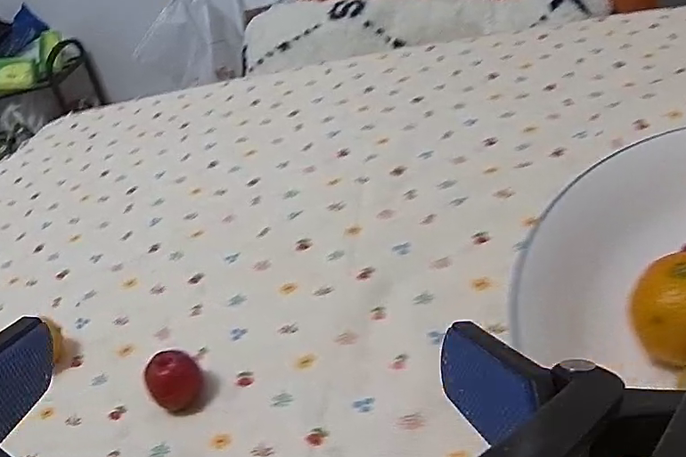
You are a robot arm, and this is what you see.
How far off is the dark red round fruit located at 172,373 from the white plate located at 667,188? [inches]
8.5
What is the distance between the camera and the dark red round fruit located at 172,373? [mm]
252
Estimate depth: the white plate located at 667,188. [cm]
23.6
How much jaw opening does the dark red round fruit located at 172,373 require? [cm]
2.5
